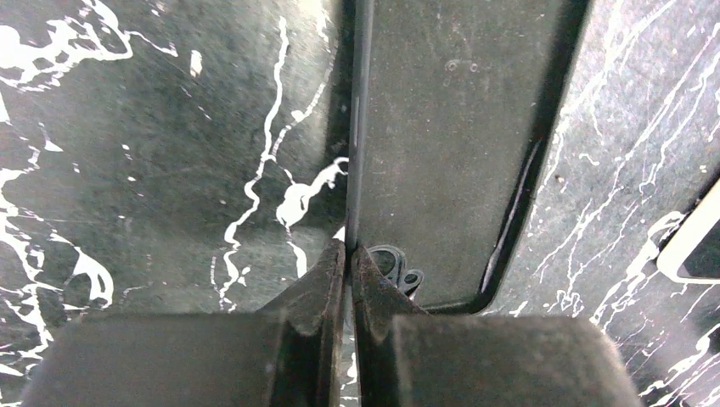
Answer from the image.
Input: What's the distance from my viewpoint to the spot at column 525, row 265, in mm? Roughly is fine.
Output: 205 mm.
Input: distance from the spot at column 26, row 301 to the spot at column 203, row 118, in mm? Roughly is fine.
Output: 111 mm.
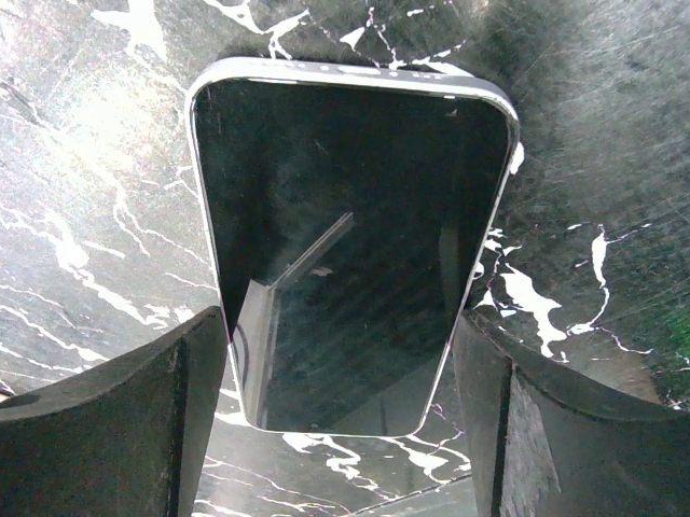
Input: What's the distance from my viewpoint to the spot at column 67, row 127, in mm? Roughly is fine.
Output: 116 mm.
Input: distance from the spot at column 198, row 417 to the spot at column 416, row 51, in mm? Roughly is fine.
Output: 101 mm.
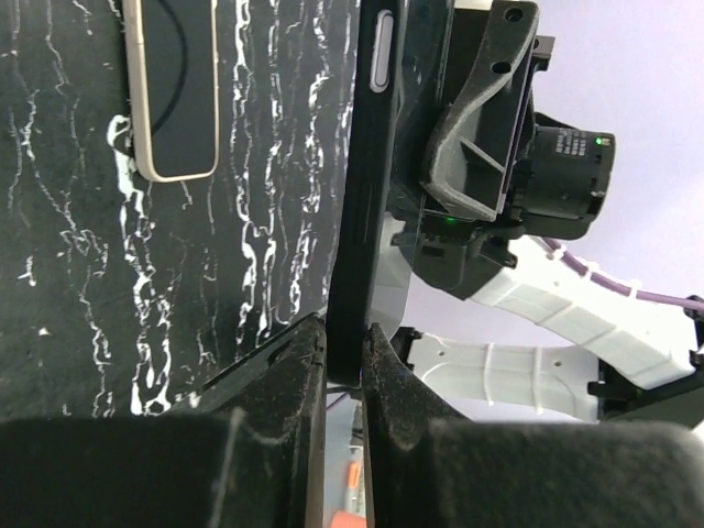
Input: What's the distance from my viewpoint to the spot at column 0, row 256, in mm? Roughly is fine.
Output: 228 mm.
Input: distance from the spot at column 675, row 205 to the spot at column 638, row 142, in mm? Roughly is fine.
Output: 106 mm.
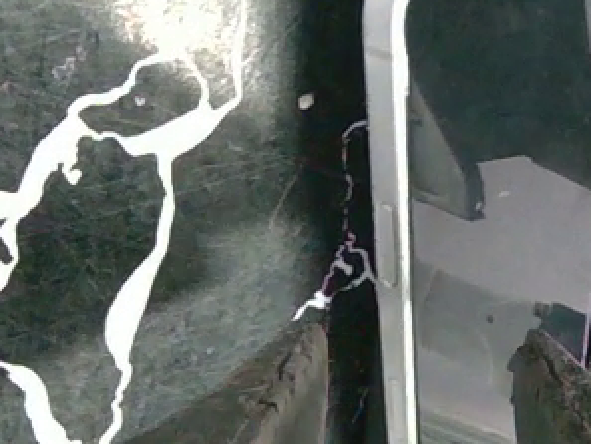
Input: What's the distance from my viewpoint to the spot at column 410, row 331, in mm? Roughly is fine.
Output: 162 mm.
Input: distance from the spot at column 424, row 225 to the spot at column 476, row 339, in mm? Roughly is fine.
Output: 43 mm.
